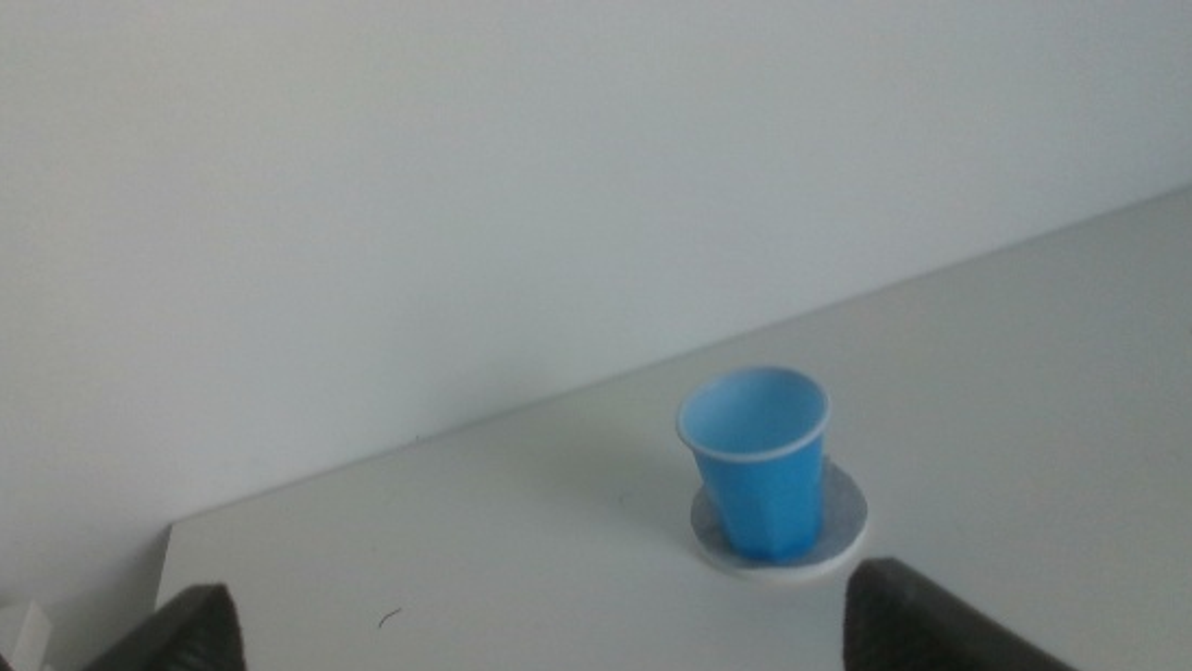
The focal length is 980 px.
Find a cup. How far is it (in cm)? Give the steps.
Pixel: (750, 421)
Edges: (743, 554), (757, 368)
Size in pixels = sqrt((757 - 743)**2 + (554 - 368)**2) = 187 px
Actual size ~ 9.6 cm
Distance = focal length * actual size / size in pixels = 980 * 9.6 / 187 = 50.3 cm
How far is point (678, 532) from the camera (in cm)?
53.9
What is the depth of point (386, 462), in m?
0.67
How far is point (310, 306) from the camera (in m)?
0.62
